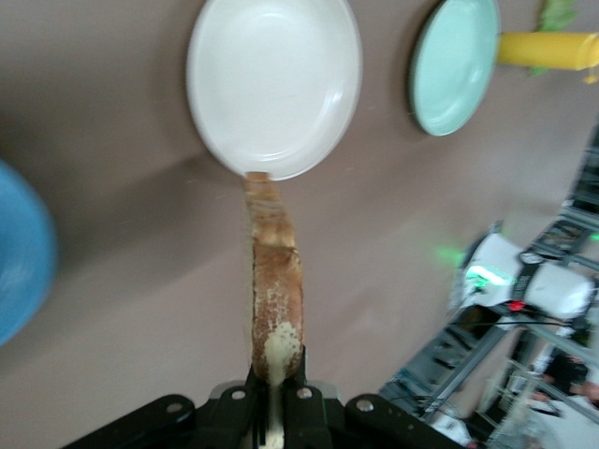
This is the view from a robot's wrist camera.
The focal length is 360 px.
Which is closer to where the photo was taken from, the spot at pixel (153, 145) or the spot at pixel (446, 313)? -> The spot at pixel (153, 145)
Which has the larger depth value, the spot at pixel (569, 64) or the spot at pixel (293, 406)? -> The spot at pixel (569, 64)
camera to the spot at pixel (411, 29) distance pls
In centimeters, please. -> About 47.9 cm
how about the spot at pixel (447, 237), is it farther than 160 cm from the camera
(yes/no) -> No
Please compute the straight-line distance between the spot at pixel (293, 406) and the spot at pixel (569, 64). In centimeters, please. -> About 66.9 cm
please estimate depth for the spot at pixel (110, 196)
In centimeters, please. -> About 32.0 cm
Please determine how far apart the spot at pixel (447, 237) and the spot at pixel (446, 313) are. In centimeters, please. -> About 31.5 cm
